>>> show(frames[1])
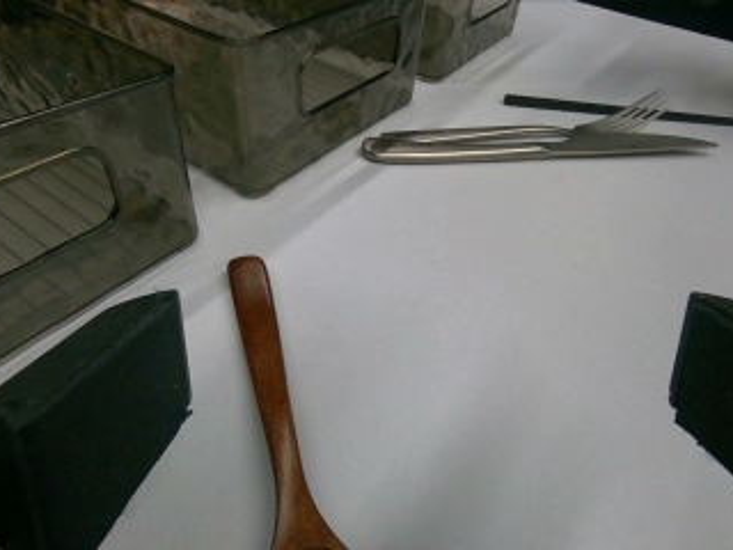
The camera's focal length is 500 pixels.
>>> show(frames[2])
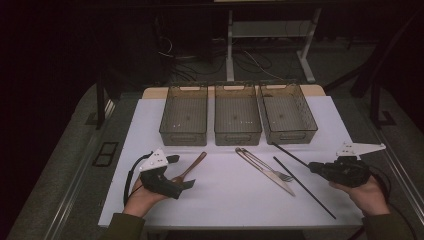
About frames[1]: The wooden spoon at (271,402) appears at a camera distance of 16.9 cm.
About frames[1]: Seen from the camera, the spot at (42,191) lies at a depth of 24.1 cm.
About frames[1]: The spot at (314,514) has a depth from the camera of 14.6 cm.
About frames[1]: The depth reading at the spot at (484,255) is 23.6 cm.
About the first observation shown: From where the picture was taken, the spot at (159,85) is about 17.4 cm away.
